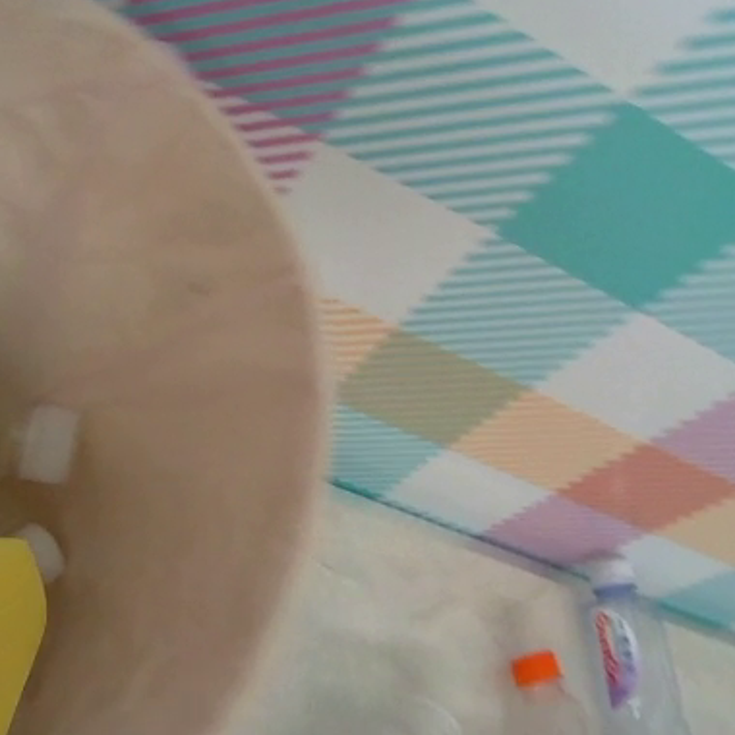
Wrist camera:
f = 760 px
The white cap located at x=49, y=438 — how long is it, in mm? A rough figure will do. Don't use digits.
Thirty-one millimetres
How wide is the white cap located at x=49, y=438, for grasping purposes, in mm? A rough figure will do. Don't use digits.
Twenty-two millimetres
